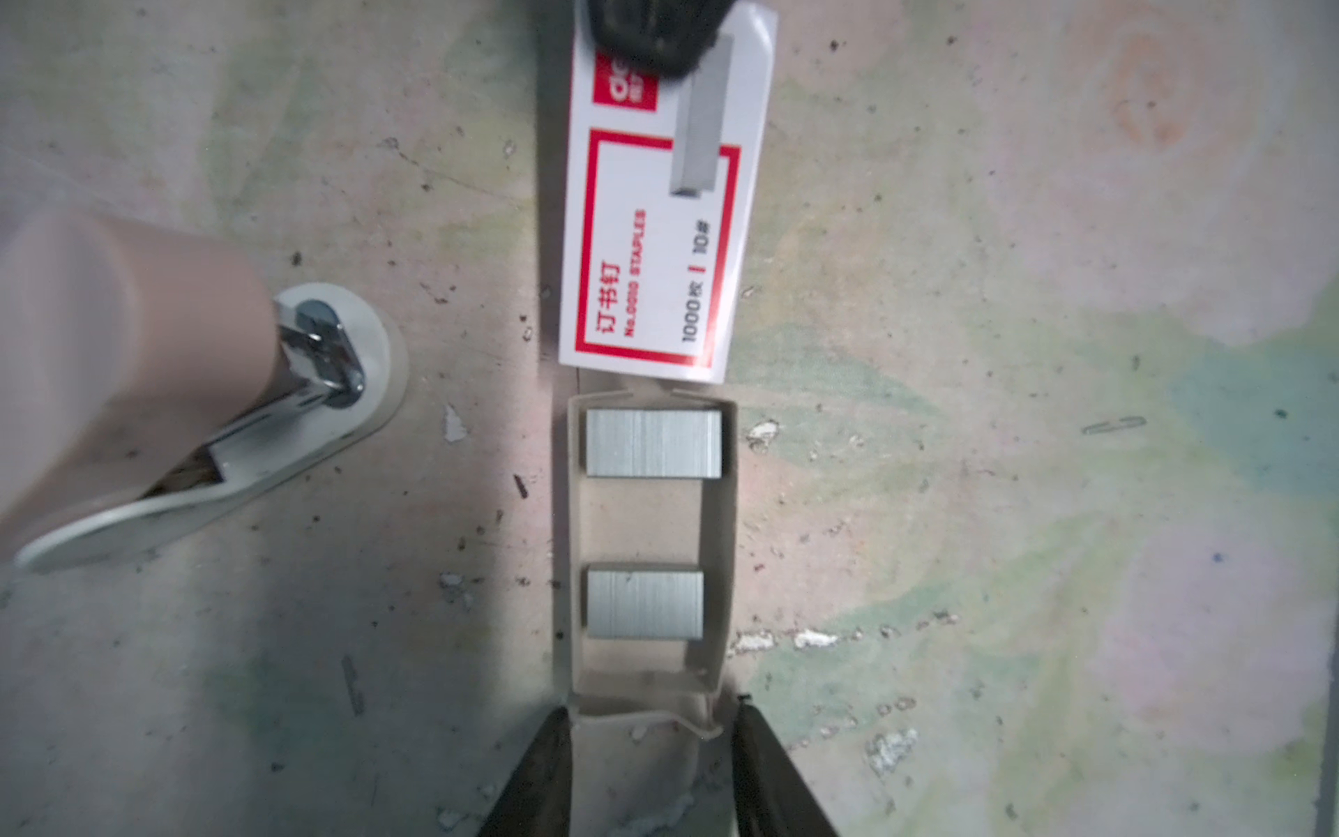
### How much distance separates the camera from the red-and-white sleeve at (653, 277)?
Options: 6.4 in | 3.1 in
3.1 in

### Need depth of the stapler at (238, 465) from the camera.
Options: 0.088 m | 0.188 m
0.088 m

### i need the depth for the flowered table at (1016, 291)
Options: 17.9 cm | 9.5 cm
9.5 cm

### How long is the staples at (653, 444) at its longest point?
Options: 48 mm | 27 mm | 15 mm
27 mm

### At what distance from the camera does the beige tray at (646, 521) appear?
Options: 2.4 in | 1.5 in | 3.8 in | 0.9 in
3.8 in

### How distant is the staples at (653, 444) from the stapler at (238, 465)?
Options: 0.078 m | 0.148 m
0.078 m

